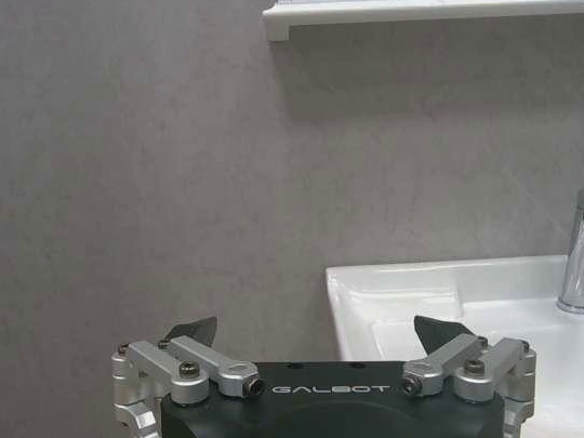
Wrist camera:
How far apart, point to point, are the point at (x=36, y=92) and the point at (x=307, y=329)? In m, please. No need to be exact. 0.59 m.
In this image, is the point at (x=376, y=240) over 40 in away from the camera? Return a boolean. False
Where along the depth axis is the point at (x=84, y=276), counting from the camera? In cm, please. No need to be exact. 73 cm.
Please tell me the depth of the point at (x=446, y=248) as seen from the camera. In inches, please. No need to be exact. 28 in.
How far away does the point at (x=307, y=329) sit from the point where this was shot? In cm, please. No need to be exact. 75 cm.
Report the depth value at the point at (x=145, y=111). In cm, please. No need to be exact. 68 cm.
